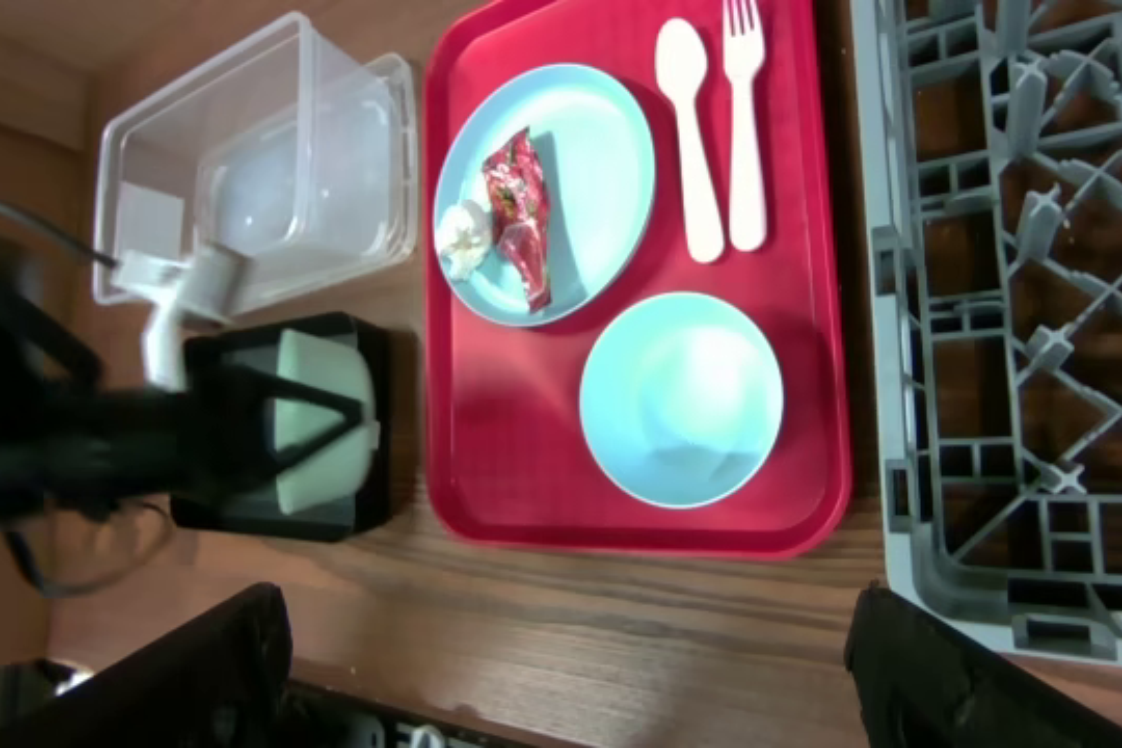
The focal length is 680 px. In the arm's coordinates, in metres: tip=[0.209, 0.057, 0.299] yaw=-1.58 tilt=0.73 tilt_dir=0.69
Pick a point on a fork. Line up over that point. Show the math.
Fork: at (744, 38)
Where the gripper would land: (861, 493)
Gap right in the image ≈ -0.055 m
Gap up in the image ≈ 0.273 m
Image right, in the arm's axes = (cos(yaw), sin(yaw)) = (cos(-1.58), sin(-1.58)) = (-0.009, -1.000)
Image up, in the arm's axes = (-sin(yaw), cos(yaw)) = (1.000, -0.009)
Move = gap right * image right + gap up * image up = -0.055 * (-0.009, -1.000) + 0.273 * (1.000, -0.009) = (0.273, 0.053) m
Target = tip + move = (0.209, 0.057) + (0.273, 0.053) = (0.482, 0.110) m
Distance to move = sqrt(0.273^2 + 0.053^2) = 0.278 m
Lined up already (within 0.02 m)? 0.278 >= 0.02, so no
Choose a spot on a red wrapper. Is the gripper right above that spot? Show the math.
Red wrapper: at (514, 169)
Where the gripper would land: (861, 493)
Gap right in the image ≈ -0.224 m
Gap up in the image ≈ 0.224 m
Image right, in the arm's axes = (cos(yaw), sin(yaw)) = (cos(-1.58), sin(-1.58)) = (-0.009, -1.000)
Image up, in the arm's axes = (-sin(yaw), cos(yaw)) = (1.000, -0.009)
Move = gap right * image right + gap up * image up = -0.224 * (-0.009, -1.000) + 0.224 * (1.000, -0.009) = (0.226, 0.222) m
Target = tip + move = (0.209, 0.057) + (0.226, 0.222) = (0.435, 0.279) m
Distance to move = sqrt(0.226^2 + 0.222^2) = 0.317 m
Lined up (within 0.02 m)? 0.317 >= 0.02, so no
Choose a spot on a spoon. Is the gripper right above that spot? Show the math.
Spoon: at (680, 50)
Where the gripper would land: (861, 493)
Gap right in the image ≈ -0.096 m
Gap up in the image ≈ 0.275 m
Image right, in the arm's axes = (cos(yaw), sin(yaw)) = (cos(-1.58), sin(-1.58)) = (-0.009, -1.000)
Image up, in the arm's axes = (-sin(yaw), cos(yaw)) = (1.000, -0.009)
Move = gap right * image right + gap up * image up = -0.096 * (-0.009, -1.000) + 0.275 * (1.000, -0.009) = (0.276, 0.094) m
Target = tip + move = (0.209, 0.057) + (0.276, 0.094) = (0.485, 0.151) m
Distance to move = sqrt(0.276^2 + 0.094^2) = 0.292 m
Lined up (within 0.02 m)? 0.292 >= 0.02, so no
